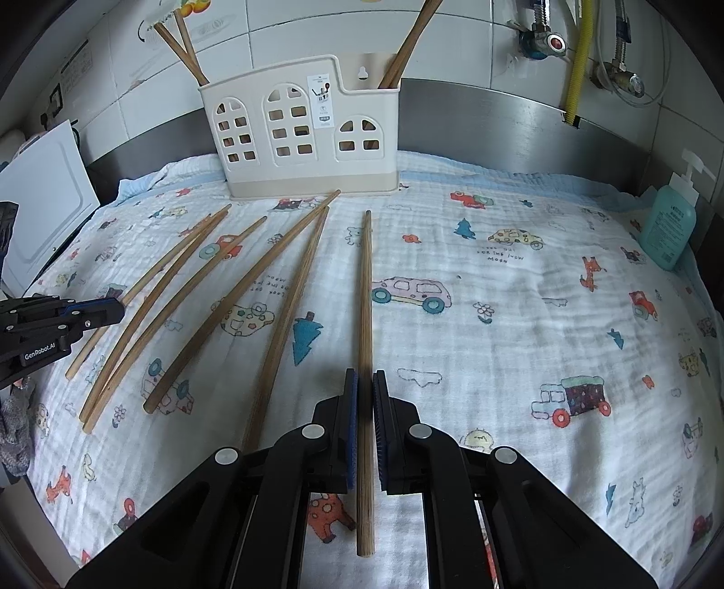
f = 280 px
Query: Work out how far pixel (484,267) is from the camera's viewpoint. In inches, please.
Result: 7.1
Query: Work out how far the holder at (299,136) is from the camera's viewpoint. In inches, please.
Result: 8.4
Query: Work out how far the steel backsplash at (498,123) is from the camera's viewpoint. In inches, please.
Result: 10.6
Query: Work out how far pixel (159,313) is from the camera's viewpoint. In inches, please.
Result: 6.6
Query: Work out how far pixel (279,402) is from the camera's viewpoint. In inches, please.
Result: 4.9
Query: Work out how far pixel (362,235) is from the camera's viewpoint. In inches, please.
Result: 8.3
